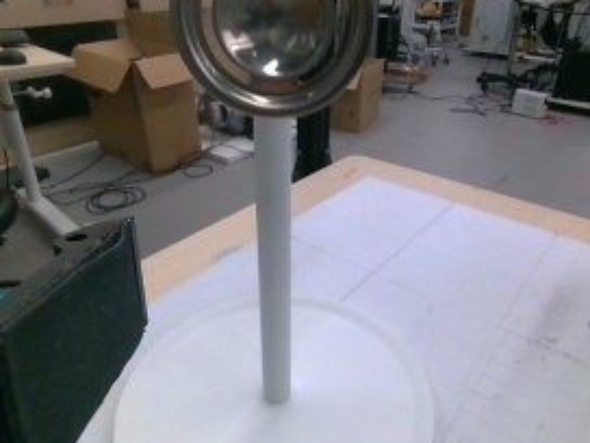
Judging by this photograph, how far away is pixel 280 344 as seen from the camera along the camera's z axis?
29.4 cm

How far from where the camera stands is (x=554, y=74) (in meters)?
3.295

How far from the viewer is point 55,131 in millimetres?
2417

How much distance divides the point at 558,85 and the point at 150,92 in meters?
2.666

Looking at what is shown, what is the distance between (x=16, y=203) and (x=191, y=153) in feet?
4.253

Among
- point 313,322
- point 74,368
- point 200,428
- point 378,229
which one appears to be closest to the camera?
point 74,368

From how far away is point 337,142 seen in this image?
101.74 inches

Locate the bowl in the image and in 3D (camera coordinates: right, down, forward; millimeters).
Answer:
(270, 22), at (-9, -71, 166)

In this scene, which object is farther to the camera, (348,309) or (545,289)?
(545,289)

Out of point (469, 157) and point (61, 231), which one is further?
point (469, 157)

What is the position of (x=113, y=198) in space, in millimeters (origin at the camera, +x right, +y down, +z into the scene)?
(-746, -96, 1991)

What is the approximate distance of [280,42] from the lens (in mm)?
169

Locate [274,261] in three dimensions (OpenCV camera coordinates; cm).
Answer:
(-1.1, 2.2, 26.2)

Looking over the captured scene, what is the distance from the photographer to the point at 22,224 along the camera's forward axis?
1.806 metres

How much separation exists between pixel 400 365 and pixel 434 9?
16.182ft

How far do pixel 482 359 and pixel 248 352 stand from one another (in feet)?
0.593

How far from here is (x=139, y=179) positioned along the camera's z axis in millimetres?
2163

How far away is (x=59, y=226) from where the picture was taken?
1.669m
